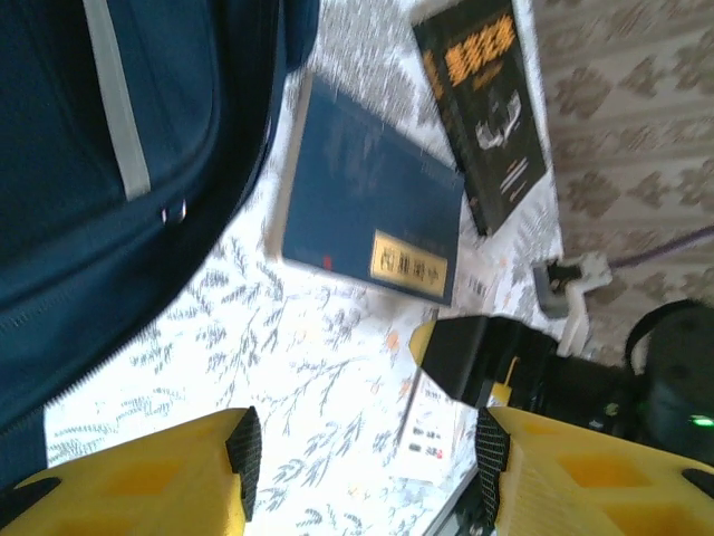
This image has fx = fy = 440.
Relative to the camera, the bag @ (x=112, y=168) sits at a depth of 0.138 meters.
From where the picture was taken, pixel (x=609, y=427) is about 0.259 meters away.
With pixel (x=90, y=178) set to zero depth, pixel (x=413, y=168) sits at 0.219 meters.
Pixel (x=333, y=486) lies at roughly 0.314 meters from the camera.
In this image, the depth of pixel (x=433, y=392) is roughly 0.396 meters.
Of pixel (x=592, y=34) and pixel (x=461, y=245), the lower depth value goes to pixel (x=461, y=245).
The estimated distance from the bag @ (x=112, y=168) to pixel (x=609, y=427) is 0.289 meters.
